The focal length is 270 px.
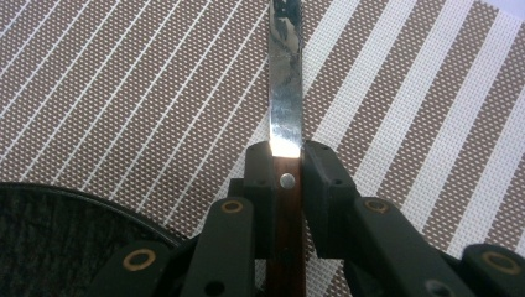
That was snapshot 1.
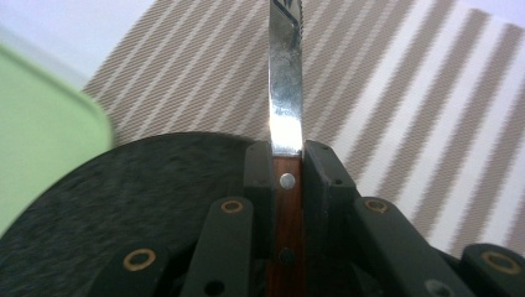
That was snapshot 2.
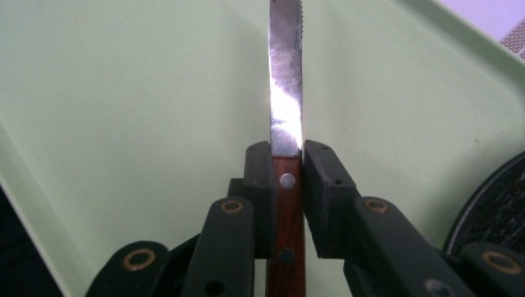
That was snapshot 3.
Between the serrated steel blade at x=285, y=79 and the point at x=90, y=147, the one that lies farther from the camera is the point at x=90, y=147.
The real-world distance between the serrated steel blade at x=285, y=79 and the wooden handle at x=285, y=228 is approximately 5.1 cm.
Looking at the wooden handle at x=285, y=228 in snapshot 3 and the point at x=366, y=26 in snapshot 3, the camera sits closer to the wooden handle at x=285, y=228 in snapshot 3.
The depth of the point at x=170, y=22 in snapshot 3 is 19.0 cm.
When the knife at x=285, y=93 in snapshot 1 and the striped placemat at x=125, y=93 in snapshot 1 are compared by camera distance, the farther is the striped placemat.
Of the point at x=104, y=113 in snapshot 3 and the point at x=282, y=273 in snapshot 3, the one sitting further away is the point at x=104, y=113 in snapshot 3.
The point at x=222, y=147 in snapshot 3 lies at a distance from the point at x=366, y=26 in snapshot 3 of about 12.4 cm.
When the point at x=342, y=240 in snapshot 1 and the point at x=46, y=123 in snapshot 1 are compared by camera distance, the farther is the point at x=46, y=123 in snapshot 1.
